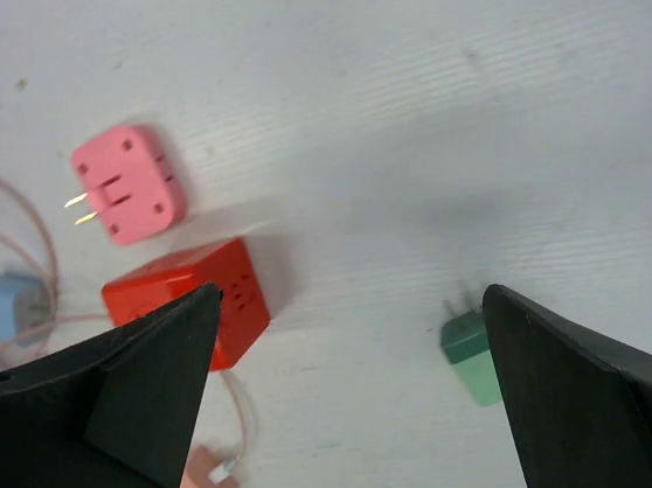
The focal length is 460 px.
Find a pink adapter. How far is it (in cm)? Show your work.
Position in the image: (133, 192)
Edges: (95, 137), (144, 238)
Apparent span = √((144 - 95)² + (238 - 137)²) = 112 px
Real span ≈ 6.4 cm
Distance = focal length × real span / apparent span = 460 × 6.4 / 112 = 26.3 cm
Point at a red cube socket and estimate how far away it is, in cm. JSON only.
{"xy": [165, 279], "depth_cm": 22.9}
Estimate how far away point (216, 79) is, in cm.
25.7
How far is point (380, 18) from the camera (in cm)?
23.0
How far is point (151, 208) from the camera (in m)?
0.269
